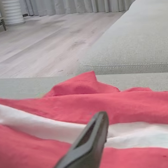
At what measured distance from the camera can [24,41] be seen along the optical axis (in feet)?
8.421

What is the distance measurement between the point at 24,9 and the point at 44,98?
426.8cm

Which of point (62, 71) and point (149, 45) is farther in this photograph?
point (62, 71)

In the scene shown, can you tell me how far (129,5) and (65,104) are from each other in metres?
3.700

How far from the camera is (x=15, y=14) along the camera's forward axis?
3.490 metres

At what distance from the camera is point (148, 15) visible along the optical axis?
41.57 inches

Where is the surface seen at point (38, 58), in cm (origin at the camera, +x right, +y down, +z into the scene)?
(-34.2, -19.6, 195.0)

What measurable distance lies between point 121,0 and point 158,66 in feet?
11.037

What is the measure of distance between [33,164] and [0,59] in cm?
203.1

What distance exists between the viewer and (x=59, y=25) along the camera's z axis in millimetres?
3159

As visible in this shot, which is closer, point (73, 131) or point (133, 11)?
point (73, 131)

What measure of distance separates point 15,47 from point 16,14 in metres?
1.282

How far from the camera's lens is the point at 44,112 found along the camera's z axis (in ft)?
0.782

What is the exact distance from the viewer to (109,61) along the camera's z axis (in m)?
0.638

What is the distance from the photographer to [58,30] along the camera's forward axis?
2890 mm

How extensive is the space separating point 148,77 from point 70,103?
22.1 centimetres

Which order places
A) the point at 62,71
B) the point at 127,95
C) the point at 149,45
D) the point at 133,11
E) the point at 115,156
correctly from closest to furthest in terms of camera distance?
the point at 115,156 < the point at 127,95 < the point at 149,45 < the point at 133,11 < the point at 62,71

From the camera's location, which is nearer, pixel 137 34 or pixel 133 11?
pixel 137 34

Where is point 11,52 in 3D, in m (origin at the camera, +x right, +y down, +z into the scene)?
(-0.617, -0.273, 2.237)

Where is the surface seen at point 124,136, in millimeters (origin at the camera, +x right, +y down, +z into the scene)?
(37, 49, 204)

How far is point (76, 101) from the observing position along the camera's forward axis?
24.5 cm

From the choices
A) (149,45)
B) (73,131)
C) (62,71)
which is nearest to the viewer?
(73,131)

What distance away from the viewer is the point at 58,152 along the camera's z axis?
19.1 centimetres
